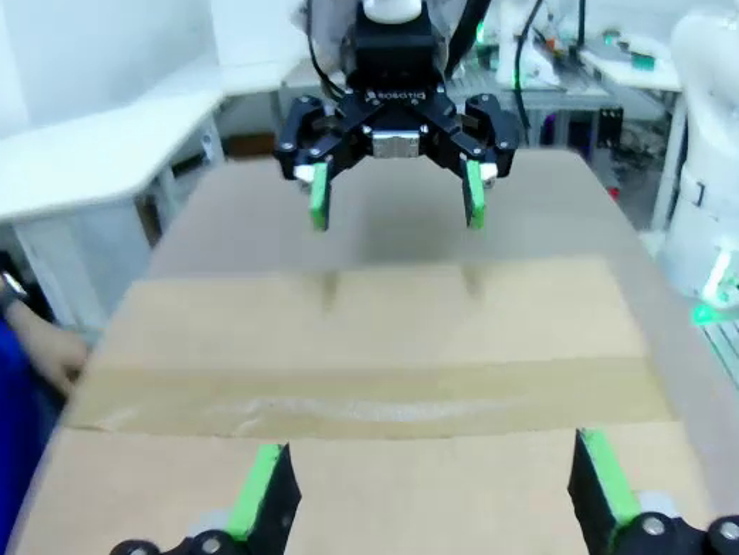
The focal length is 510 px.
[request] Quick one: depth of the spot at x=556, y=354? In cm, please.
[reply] 27.1 centimeters
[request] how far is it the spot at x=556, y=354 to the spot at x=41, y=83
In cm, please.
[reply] 200.7 centimeters
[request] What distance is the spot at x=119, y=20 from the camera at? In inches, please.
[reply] 77.4 inches
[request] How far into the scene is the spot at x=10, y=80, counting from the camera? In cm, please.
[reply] 142.2 centimeters
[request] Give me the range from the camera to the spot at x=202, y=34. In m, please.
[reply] 2.778 meters
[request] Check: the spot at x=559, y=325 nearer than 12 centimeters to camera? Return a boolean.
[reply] false
